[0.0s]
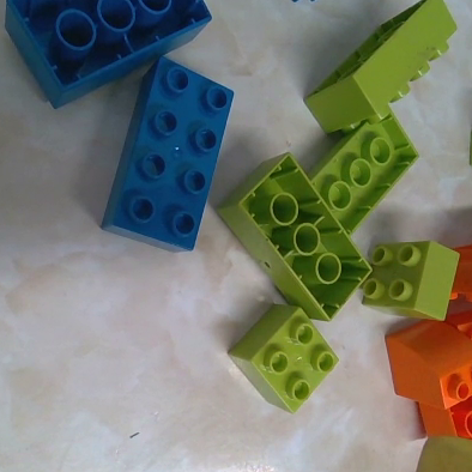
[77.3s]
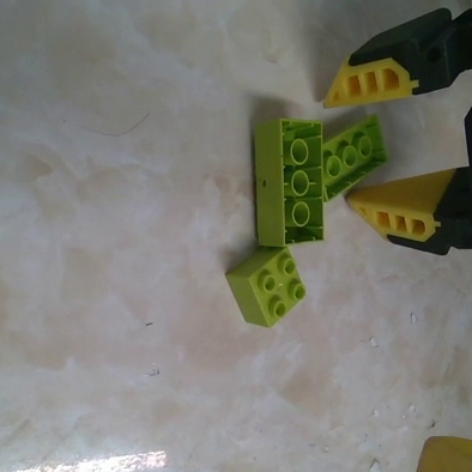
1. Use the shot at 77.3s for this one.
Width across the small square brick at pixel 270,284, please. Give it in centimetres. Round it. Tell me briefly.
Probably around 4 cm.
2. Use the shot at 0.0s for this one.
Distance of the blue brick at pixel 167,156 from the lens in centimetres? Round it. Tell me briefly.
17 cm.
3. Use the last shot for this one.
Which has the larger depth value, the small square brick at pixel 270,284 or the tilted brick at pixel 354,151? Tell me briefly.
Looks like the tilted brick.
